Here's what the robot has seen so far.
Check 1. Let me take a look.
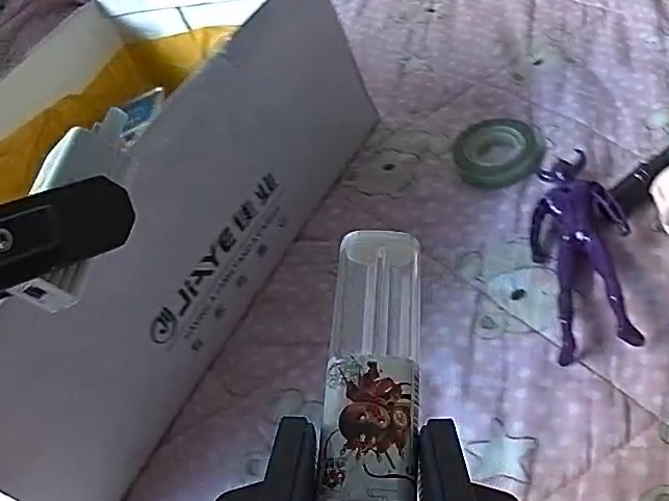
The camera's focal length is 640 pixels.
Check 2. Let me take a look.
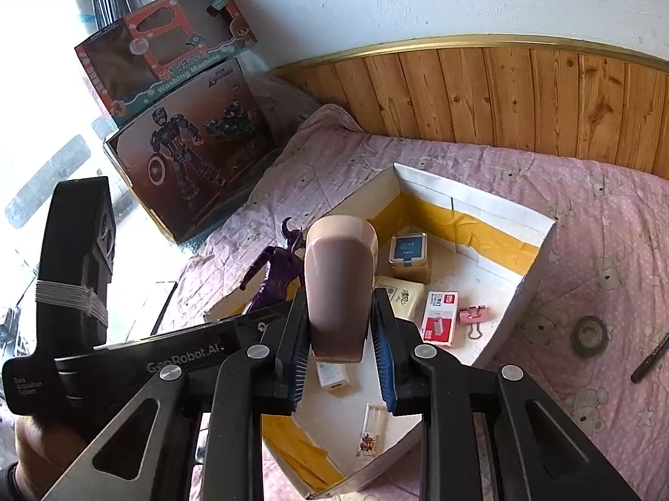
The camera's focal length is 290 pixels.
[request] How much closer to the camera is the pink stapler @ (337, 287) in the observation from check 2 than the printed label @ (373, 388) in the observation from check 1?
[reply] 2.7 cm
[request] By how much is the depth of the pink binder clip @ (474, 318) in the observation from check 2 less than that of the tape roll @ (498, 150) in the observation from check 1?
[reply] 5.5 cm
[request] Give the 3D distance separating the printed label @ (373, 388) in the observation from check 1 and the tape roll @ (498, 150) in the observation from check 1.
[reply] approx. 25.6 cm
